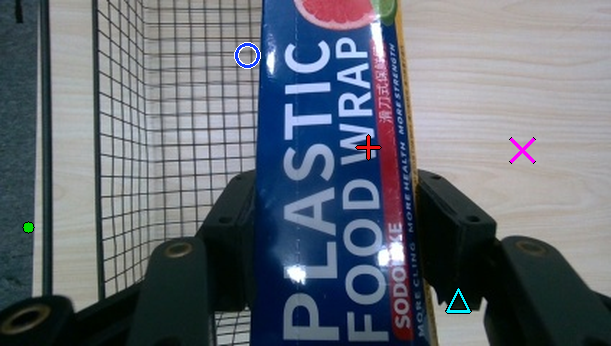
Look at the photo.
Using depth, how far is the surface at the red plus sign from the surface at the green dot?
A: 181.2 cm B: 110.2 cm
B
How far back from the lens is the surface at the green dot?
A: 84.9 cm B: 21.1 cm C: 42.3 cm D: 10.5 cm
A
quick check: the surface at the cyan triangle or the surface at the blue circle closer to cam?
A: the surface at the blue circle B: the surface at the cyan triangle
B
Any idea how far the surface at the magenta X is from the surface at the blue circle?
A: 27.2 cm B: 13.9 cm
A
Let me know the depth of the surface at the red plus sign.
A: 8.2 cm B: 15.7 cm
A
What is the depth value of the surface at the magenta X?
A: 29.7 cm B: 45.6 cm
A
